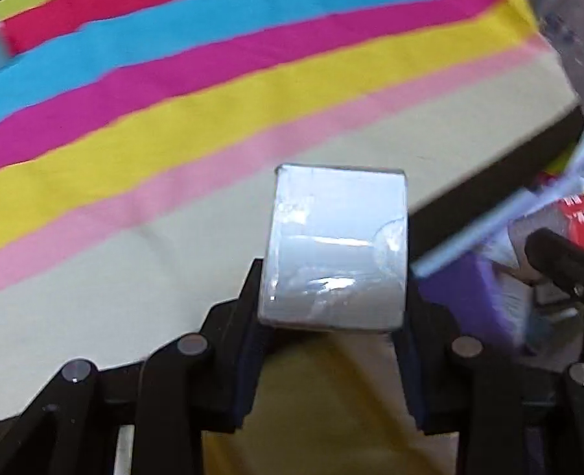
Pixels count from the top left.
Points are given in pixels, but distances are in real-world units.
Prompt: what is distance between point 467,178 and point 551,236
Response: I get 99 millimetres.

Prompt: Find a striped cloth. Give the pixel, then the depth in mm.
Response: 196,35, 247 millimetres

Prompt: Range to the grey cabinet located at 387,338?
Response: I don't see the grey cabinet anywhere in the frame.

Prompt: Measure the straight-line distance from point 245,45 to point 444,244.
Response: Roughly 182 millimetres in a straight line.

